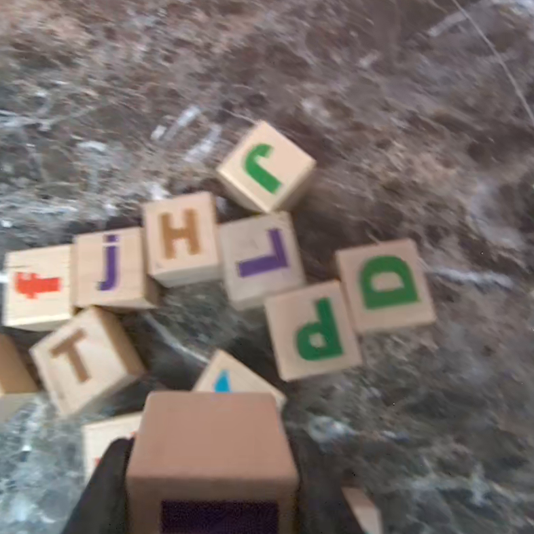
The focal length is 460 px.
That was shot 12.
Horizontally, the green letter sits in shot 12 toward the right.
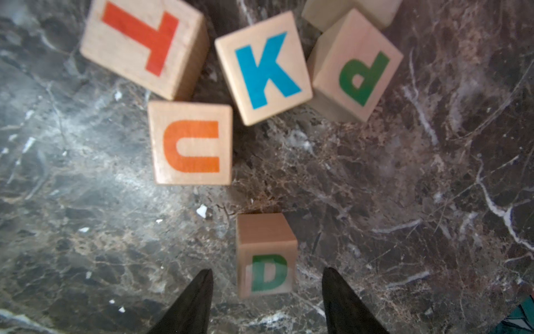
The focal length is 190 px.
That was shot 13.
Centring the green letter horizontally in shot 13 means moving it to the left.
